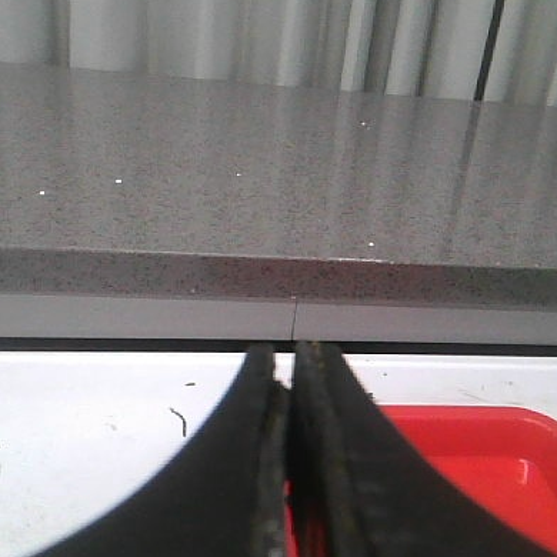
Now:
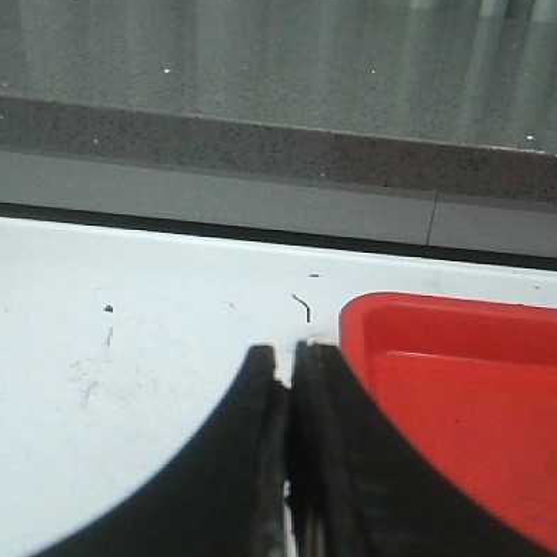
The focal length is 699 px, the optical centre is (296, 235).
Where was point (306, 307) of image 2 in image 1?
[182, 420]
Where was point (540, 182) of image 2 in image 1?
[381, 284]
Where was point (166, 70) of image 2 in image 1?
[42, 192]
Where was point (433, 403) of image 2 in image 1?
hidden
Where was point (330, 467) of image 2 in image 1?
on the gripper
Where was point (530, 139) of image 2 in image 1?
[372, 246]
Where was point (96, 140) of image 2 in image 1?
out of view
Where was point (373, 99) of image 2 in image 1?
[237, 209]
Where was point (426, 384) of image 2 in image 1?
hidden
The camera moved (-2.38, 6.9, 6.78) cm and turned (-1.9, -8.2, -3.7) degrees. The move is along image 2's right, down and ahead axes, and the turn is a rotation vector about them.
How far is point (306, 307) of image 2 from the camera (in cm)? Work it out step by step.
Match in image 1: (182, 420)
Lens distortion: small
With the camera's turn undone = (182, 420) rotated by (1.9, 8.2, 3.7) degrees = (273, 389)
Disparity in y = 389 - 307 = 82 px
Pixels from centre = 389 - 235 = 154 px
Depth = (focal length · move down - pixels from centre · move ahead) / disparity = (699 · 6.9 - 154 · 6.78) / 82 = (4823.1 - 1044.12) / 82 = 3778.98 / 82 = 46.1 cm
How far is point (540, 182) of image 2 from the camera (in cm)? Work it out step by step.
Match in image 1: (381, 284)
Lens distortion: small
With the camera's turn undone = (381, 284) rotated by (1.9, 8.2, 3.7) degrees = (482, 271)
Disparity in y = 271 - 182 = 89 px
Pixels from centre = 271 - 235 = 36 px
Depth = (focal length · move down - pixels from centre · move ahead) / disparity = (699 · 6.9 - 36 · 6.78) / 89 = (4823.1 - 244.08) / 89 = 4579.02 / 89 = 51.4 cm
